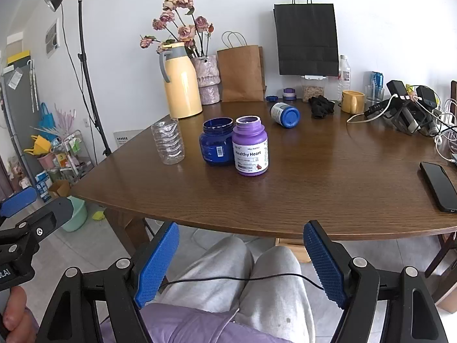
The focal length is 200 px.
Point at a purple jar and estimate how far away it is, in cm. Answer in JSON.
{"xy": [248, 135], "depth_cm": 32.8}
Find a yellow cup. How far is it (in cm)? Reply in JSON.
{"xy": [353, 100], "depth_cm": 59.7}
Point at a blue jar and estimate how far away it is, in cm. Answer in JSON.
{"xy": [216, 147], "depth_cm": 37.7}
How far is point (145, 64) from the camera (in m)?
0.95
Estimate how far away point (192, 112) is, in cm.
75.6
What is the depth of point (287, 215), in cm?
27.5
